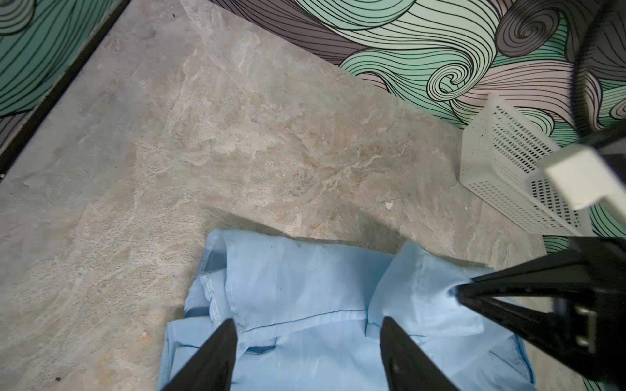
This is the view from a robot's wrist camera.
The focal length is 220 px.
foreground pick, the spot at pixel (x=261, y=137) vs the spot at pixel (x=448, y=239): The spot at pixel (x=261, y=137)
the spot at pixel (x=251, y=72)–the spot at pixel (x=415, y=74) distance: 41.4 cm
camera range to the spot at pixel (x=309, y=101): 47.1 cm
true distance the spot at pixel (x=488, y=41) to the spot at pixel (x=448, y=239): 42.2 cm
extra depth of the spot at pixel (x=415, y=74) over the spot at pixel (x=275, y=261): 25.9 cm
